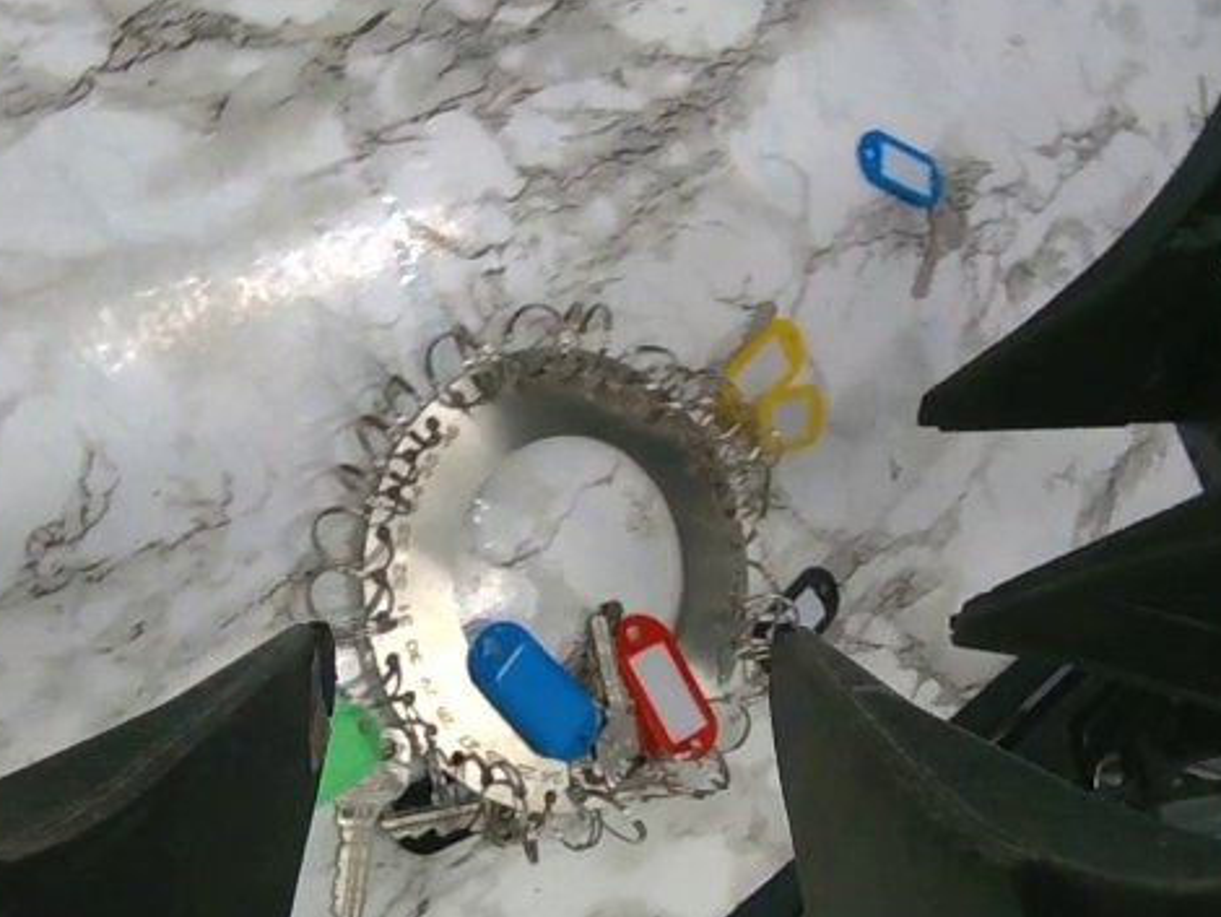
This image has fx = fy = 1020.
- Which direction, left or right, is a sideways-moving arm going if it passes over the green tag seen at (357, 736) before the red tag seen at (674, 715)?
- Right.
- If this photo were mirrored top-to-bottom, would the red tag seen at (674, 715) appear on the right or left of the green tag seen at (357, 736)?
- Right.
